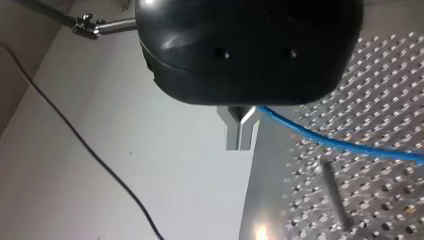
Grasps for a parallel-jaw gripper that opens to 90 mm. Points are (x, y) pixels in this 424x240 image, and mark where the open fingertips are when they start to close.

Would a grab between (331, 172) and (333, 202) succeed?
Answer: No

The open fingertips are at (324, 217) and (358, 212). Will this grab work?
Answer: Yes

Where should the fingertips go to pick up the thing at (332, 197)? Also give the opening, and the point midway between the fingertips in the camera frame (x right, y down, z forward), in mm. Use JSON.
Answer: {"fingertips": [[316, 190], [348, 183]], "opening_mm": 32, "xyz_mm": [122, 60, 319]}

